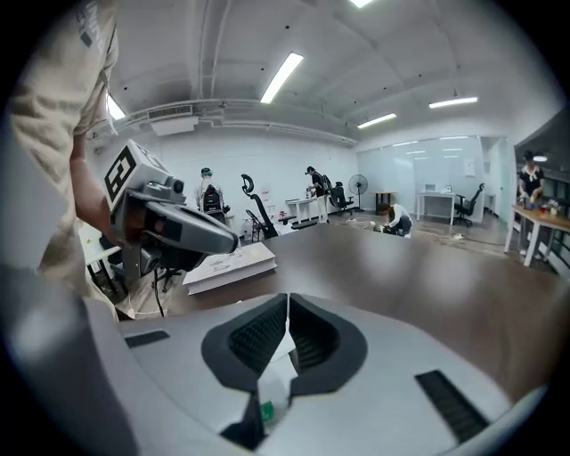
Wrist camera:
Question: How far back from the lens is the spot at x=212, y=111? (Unit: m) A rough figure will do.
Answer: 2.1

Question: Does the camera see the spot at x=191, y=183 at a greater distance than the spot at x=389, y=139? Reply YES or NO.
Answer: NO.

Question: what is distance of the spot at x=390, y=245 to the camera
(Unit: m) A rough figure will do.
Answer: 0.4

Question: From where the camera is, is the spot at x=250, y=130 the more distant one compared to the spot at x=191, y=187? Reply YES or NO.
Answer: YES.

Question: Please report the distance between the lens and the spot at x=186, y=140. (Unit: m) A rough figure will do.
Answer: 2.4

